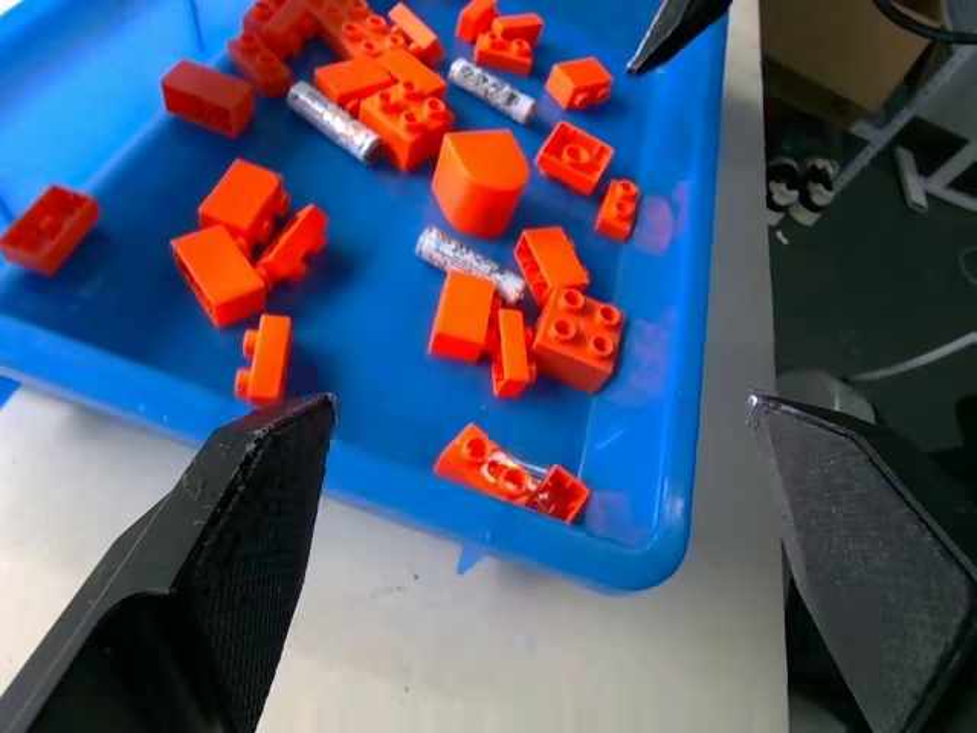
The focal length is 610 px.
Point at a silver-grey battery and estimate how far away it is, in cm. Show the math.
Pixel: (310, 106)
Opposite edges: (290, 90), (376, 154)
Size in pixels = sqrt((376 - 290)**2 + (154 - 90)**2) = 107 px
True size ~ 4.6 cm
Distance from the camera = focal length * true size / size in pixels = 610 * 4.6 / 107 = 26.2 cm
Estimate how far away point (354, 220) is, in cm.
24.6
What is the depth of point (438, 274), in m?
0.243
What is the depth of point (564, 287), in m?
0.229
